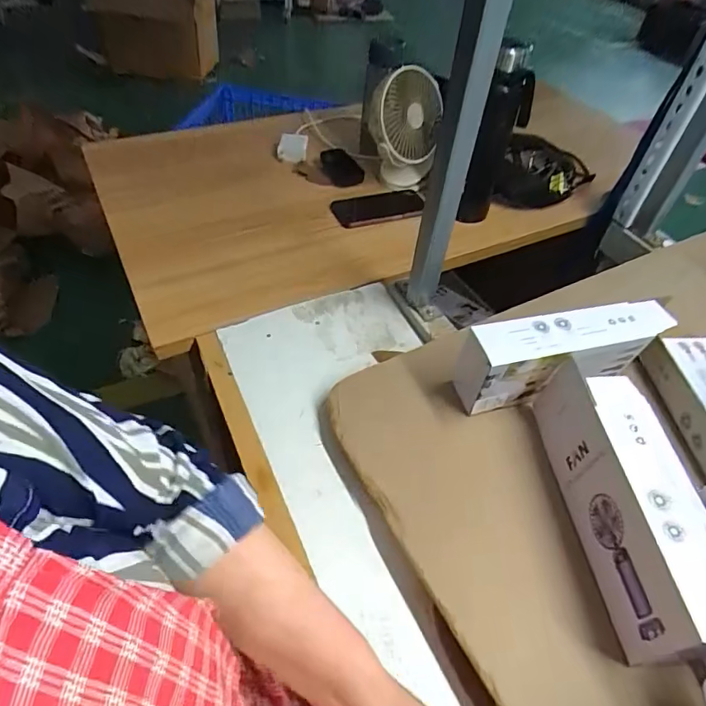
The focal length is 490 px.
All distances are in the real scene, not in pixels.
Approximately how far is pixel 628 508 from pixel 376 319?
372 mm

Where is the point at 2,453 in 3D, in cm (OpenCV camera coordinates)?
(-14.5, 4.2, 20.1)

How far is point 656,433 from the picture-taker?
0.419 meters

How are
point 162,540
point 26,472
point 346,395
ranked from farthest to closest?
1. point 346,395
2. point 162,540
3. point 26,472

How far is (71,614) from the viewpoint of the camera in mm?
191

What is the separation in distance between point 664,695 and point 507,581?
0.134 m

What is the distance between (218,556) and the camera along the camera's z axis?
319 millimetres

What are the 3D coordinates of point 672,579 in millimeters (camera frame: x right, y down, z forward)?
(231, 163, 350)

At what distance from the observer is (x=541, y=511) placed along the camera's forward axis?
0.474 metres

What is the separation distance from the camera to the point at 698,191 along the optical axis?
857mm

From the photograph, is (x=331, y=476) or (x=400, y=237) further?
(x=400, y=237)

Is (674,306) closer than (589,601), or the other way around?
(589,601)

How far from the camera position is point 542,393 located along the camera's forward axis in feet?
1.738

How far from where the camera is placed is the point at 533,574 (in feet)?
1.450

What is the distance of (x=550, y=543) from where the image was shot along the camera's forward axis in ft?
1.509

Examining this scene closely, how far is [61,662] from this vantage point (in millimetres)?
185

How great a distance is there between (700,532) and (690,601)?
0.052m

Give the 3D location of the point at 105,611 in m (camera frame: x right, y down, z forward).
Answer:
(-0.105, 0.110, 0.206)

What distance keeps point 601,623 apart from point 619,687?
1.87 inches

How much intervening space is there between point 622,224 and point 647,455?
0.537 metres

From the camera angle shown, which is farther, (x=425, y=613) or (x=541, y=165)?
(x=541, y=165)

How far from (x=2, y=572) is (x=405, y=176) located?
2.656 feet

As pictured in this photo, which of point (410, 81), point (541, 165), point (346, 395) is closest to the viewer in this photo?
point (346, 395)
